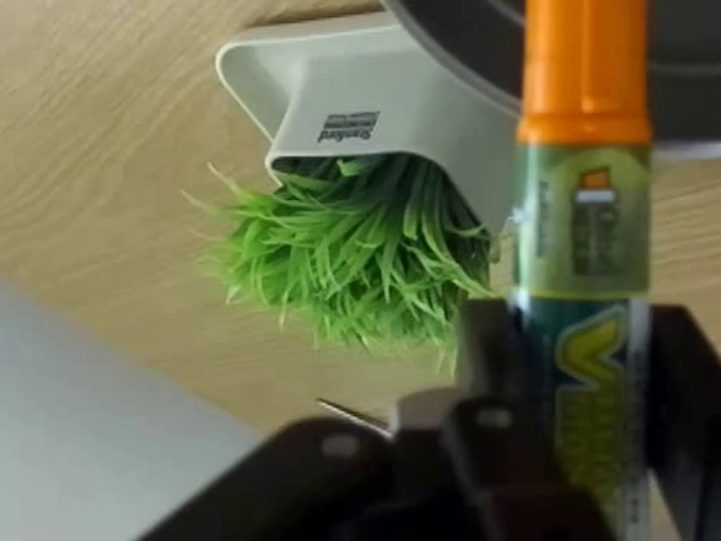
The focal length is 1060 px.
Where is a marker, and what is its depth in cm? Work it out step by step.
Location: (582, 238)
Opposite edges: (517, 234), (648, 235)
Span in the image = √((648 - 517)² + (235 - 234)²) = 131 px
True span ≈ 1.8 cm
Distance from the camera = focal length · true span / span in the image = 1060 · 1.8 / 131 = 14.6 cm
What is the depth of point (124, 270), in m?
0.673
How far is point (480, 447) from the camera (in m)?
0.121
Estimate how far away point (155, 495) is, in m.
0.934
